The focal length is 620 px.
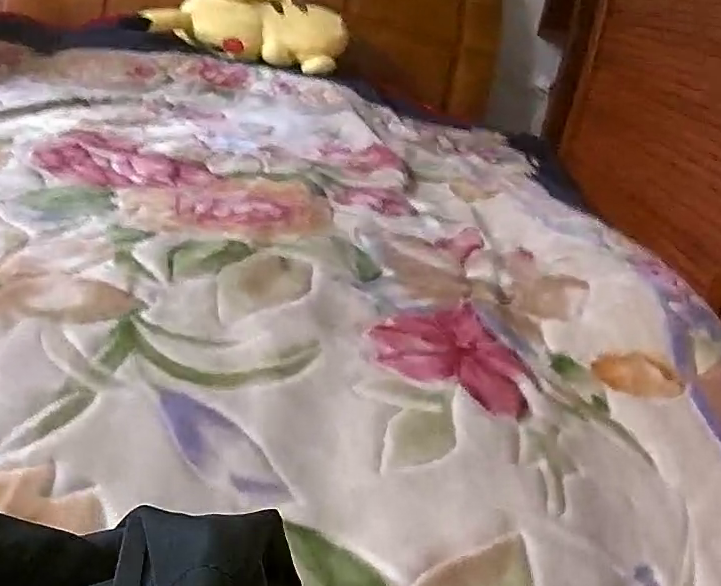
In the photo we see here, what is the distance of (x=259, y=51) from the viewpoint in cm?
127.5

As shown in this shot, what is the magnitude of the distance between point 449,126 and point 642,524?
112.4 centimetres

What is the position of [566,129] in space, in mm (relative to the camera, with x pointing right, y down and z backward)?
(479, -371, -1328)

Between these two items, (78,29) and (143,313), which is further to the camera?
(78,29)

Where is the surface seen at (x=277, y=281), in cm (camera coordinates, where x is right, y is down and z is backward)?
(-6.4, -0.9, -48.5)

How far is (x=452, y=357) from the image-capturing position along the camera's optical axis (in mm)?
454

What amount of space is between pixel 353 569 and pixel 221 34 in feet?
4.043

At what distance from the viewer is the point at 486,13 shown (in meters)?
1.521

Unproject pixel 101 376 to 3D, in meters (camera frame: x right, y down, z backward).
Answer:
(-0.144, 0.046, -0.326)

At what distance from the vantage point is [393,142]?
3.623ft

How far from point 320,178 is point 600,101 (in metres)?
0.752

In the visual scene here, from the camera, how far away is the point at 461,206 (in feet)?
2.750

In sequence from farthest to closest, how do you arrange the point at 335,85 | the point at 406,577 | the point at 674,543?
the point at 335,85, the point at 674,543, the point at 406,577

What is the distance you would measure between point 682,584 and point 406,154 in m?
0.845

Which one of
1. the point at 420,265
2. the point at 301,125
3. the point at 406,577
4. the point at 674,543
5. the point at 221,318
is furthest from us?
the point at 301,125

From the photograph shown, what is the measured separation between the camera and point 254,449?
1.026 ft

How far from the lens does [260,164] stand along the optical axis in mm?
829

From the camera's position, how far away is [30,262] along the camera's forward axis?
421 mm

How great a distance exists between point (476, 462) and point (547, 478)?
49mm

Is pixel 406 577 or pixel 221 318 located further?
pixel 221 318

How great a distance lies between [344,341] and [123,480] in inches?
7.87

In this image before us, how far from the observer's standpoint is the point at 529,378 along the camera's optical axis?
46.1cm

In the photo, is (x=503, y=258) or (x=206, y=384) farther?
(x=503, y=258)
